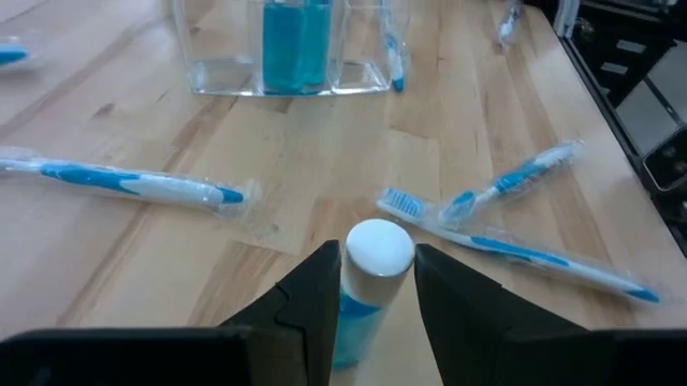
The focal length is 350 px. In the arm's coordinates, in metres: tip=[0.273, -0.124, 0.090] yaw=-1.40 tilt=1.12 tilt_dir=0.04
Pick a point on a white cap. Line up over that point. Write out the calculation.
White cap: pixel (380, 246)
Going straight down, the gripper lands at: (378, 256)
Error right in the image: about 0.001 m
Error up in the image: about 0.003 m
Image right, in the arm's axes = (cos(yaw), sin(yaw)) = (cos(-1.40), sin(-1.40)) = (0.170, -0.985)
Image up, in the arm's axes = (-sin(yaw), cos(yaw)) = (0.985, 0.170)
Move = error right * image right + error up * image up = 0.001 * (0.170, -0.985) + 0.003 * (0.985, 0.170) = (0.003, 0.000) m
Goal = tip + move = (0.273, -0.124) + (0.003, 0.000) = (0.276, -0.124) m
Length of the move = sqrt(0.003^2 + 0.000^2) = 0.003 m
Lined up before moving (within 0.02 m)? 0.003 < 0.02, so yes
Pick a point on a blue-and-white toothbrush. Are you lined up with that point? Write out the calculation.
Blue-and-white toothbrush: pixel (397, 203)
Going straight down, the gripper lands at: (378, 256)
Error right in the image: about 0.042 m
Error up in the image: about 0.093 m
Image right, in the arm's axes = (cos(yaw), sin(yaw)) = (cos(-1.40), sin(-1.40)) = (0.170, -0.985)
Image up, in the arm's axes = (-sin(yaw), cos(yaw)) = (0.985, 0.170)
Move = error right * image right + error up * image up = 0.042 * (0.170, -0.985) + 0.093 * (0.985, 0.170) = (0.099, -0.026) m
Goal = tip + move = (0.273, -0.124) + (0.099, -0.026) = (0.372, -0.150) m
Length of the move = sqrt(0.099^2 + (-0.026)^2) = 0.102 m
Lined up (within 0.02 m)? 0.102 >= 0.02, so no
